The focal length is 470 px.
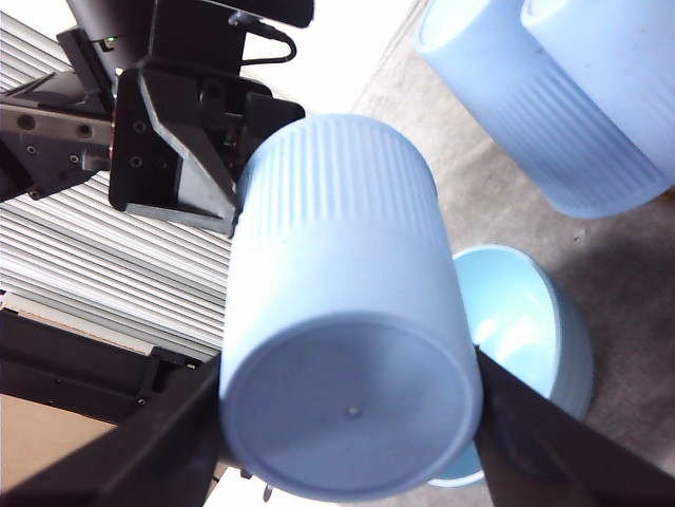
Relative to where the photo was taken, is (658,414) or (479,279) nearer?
(658,414)

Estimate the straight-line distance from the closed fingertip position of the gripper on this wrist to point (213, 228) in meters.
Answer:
0.078

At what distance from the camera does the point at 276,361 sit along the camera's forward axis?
0.314ft

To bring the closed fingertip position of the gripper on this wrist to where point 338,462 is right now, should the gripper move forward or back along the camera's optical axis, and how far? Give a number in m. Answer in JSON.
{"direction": "back", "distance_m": 0.018}

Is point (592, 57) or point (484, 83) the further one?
point (484, 83)

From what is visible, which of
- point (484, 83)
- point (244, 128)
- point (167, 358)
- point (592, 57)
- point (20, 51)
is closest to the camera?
point (592, 57)

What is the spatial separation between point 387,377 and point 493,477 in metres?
0.032

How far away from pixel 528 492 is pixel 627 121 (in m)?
0.118

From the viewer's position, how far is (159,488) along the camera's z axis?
8.4 cm

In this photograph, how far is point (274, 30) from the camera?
0.762 feet

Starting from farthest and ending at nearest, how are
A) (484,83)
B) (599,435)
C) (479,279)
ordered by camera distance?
(479,279)
(484,83)
(599,435)

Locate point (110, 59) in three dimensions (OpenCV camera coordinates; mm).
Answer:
(-111, -90, 225)

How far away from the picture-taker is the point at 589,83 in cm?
14.5

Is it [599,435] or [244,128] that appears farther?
[244,128]

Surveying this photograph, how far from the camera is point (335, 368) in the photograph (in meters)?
0.098

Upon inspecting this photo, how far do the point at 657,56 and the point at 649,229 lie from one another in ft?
0.446

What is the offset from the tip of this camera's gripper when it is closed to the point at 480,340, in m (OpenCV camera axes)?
(0.081, 0.024, 0.167)

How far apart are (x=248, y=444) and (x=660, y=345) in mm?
191

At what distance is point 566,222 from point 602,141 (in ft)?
0.329

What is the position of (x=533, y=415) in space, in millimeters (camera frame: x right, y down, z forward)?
(34, 30, 87)

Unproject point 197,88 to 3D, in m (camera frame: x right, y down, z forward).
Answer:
(-0.063, -0.069, 0.202)

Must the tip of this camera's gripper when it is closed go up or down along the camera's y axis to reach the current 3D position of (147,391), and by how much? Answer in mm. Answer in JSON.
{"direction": "down", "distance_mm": 101}

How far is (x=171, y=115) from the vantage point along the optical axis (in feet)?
0.593

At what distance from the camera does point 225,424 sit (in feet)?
0.329

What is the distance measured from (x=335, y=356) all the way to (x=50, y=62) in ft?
3.908

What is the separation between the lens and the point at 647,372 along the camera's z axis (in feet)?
0.688

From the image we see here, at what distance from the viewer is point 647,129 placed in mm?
146
